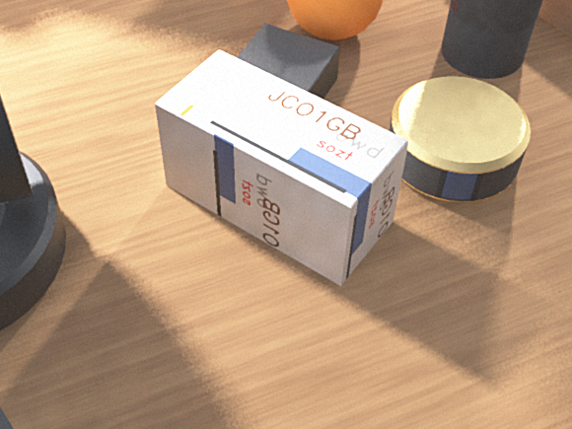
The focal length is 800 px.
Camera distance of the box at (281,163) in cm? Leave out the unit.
42.3

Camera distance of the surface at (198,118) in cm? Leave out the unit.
44.4

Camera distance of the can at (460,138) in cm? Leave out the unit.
48.8

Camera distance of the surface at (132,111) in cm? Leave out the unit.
54.8

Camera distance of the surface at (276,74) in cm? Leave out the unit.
53.0

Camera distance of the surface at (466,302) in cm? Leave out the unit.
45.5

